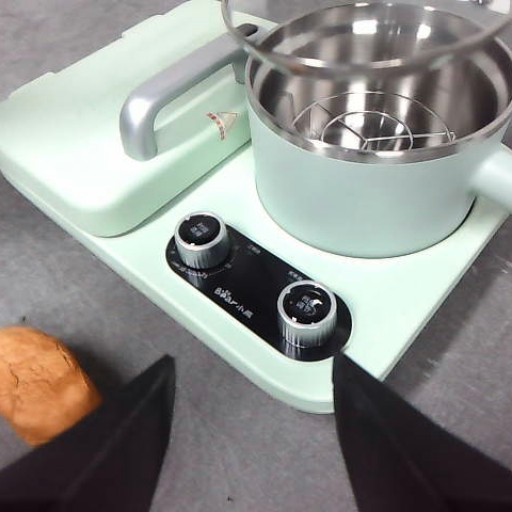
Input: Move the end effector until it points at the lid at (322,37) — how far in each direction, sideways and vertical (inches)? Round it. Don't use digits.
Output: Right two inches, then up four inches.
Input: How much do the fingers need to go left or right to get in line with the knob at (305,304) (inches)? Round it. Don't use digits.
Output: Right one inch.
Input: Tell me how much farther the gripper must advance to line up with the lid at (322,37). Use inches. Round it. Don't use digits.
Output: Ten inches.
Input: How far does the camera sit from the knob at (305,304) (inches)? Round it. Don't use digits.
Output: Eleven inches.
